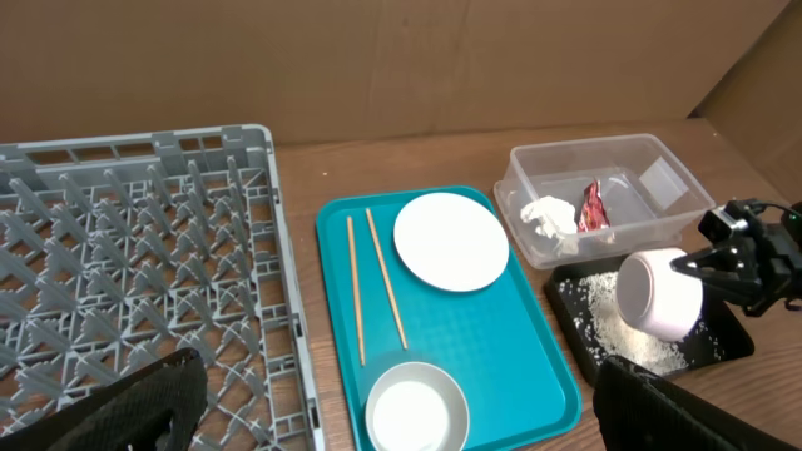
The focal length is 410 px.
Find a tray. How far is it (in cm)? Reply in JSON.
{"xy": [480, 333], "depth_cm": 58.2}
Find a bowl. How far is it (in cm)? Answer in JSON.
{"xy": [416, 409], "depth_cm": 50.5}
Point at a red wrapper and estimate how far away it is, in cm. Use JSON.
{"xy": [594, 208], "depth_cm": 71.8}
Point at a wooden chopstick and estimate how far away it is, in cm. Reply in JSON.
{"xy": [399, 325], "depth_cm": 57.0}
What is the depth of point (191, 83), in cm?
60.7
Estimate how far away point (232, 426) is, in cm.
45.2
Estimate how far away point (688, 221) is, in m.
0.674
